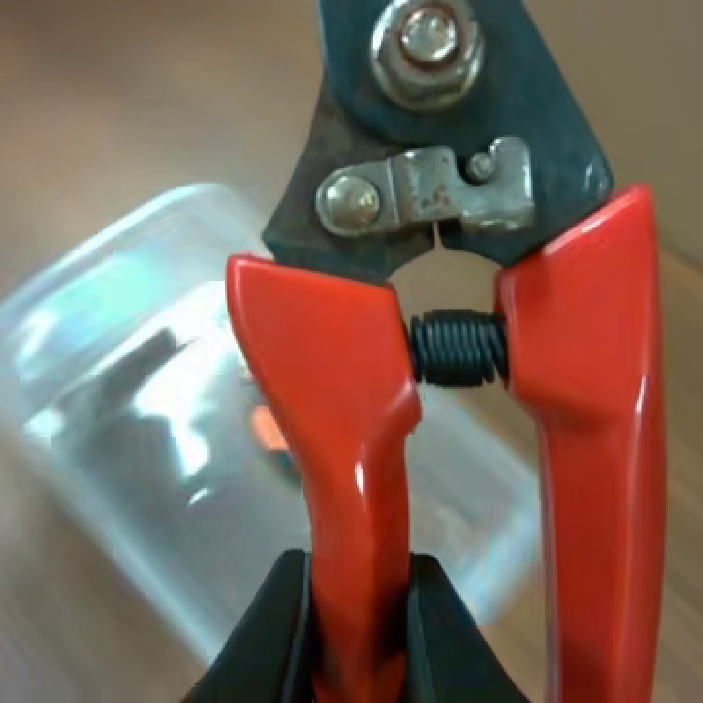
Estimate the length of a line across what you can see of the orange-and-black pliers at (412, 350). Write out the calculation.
True size ≈ 5.0 cm
Opposite edges: (243, 349), (658, 353)
Size in the image = √((658 - 243)² + (353 - 349)²) = 415 px
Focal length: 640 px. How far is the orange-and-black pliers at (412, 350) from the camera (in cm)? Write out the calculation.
Distance from the camera = focal length · true size / size in the image = 640 · 5.0 / 415 = 7.7 cm
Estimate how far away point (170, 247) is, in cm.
43.2
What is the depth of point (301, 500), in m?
0.431
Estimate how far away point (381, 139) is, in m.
0.078
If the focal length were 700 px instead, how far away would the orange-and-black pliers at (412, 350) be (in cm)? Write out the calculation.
Distance from the camera = focal length · true size / size in the image = 700 · 5.0 / 415 = 8.4 cm
